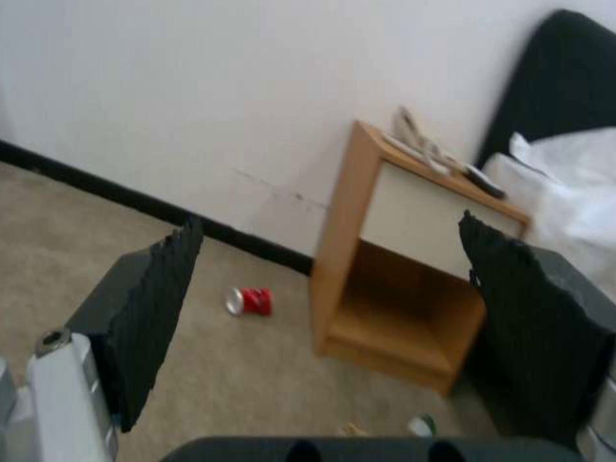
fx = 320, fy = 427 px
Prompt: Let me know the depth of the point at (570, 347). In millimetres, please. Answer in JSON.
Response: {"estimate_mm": 76}

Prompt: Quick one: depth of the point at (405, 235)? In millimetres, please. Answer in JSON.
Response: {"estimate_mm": 742}

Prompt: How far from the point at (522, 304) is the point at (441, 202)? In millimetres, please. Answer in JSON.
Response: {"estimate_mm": 670}

